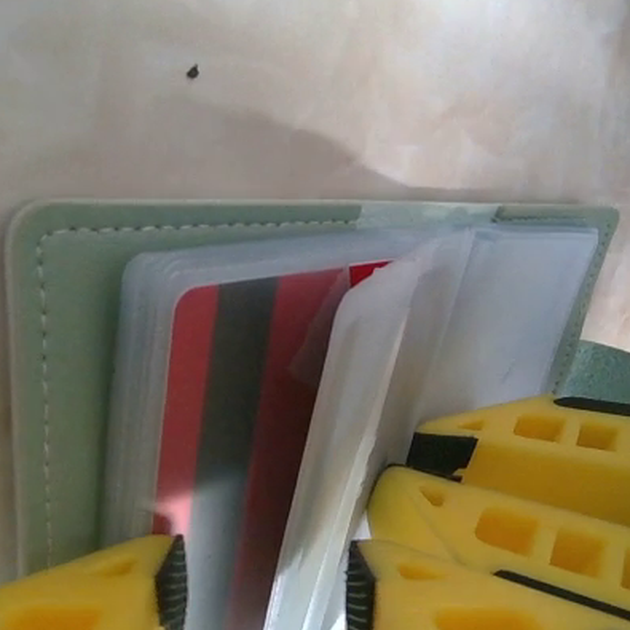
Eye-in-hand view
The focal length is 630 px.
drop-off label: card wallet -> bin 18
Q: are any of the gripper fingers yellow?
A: yes, they are
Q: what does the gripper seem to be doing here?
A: handling a card holder's clear sleeves
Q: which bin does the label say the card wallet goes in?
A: The label says it goes in bin 18.
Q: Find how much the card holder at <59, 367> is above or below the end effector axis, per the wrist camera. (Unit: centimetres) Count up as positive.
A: 3.3
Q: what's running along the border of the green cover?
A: a line of light stitching
